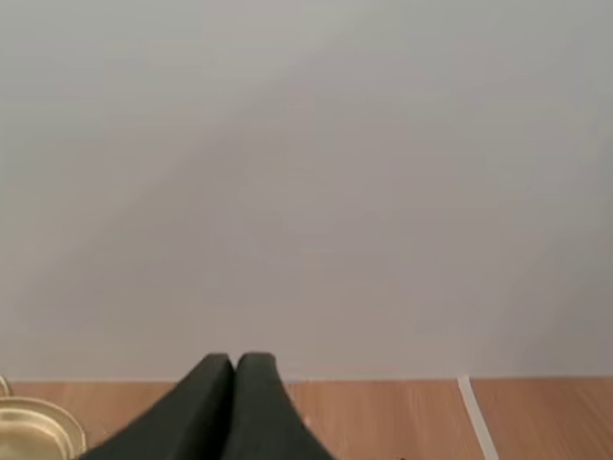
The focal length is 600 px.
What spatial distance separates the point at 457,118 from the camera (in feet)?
1.634

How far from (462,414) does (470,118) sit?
28.5 centimetres

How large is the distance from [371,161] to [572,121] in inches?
6.77

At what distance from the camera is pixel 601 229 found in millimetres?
545

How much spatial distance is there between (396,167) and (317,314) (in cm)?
16.6

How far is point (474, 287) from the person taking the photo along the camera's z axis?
572mm

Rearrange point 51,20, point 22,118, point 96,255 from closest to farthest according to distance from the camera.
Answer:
point 51,20 < point 22,118 < point 96,255

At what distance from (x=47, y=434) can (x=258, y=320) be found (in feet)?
0.688

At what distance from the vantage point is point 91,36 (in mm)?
469

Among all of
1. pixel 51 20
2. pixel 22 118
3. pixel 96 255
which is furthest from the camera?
pixel 96 255

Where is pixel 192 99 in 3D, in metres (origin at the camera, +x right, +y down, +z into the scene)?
(-0.094, -0.108, 0.491)

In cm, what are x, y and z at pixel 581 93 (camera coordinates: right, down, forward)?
(22.7, -11.3, 49.0)

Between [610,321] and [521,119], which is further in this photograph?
[610,321]

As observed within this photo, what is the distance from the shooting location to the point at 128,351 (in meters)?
0.605

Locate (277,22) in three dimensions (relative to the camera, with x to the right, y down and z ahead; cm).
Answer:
(-2.3, -16.3, 46.4)

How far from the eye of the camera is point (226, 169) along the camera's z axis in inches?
20.45

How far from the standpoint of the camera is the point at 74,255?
0.558 metres

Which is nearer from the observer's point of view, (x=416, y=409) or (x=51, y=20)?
(x=51, y=20)

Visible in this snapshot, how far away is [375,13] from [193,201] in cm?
22.3

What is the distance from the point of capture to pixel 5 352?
0.606 meters

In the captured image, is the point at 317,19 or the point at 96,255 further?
the point at 96,255

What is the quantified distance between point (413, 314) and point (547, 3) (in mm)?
299

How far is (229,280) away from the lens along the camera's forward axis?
56.9 cm
